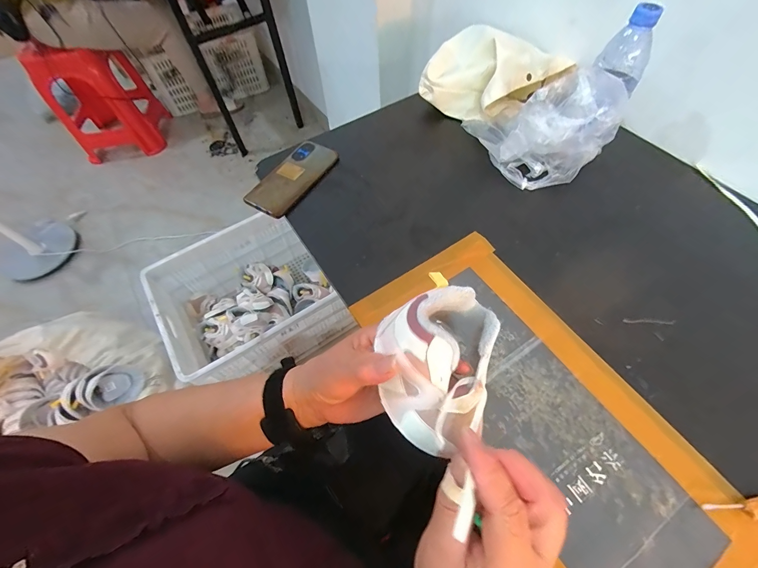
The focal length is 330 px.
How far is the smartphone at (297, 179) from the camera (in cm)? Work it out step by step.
Edges: (324, 146), (259, 211)
Physical size parallel to the image plane ≈ 14.9 cm
Apparent size = √((324 - 259)² + (211 - 146)²) = 92 px
Distance from the camera = focal length × physical size / apparent size = 330 × 14.9 / 92 = 53.4 cm
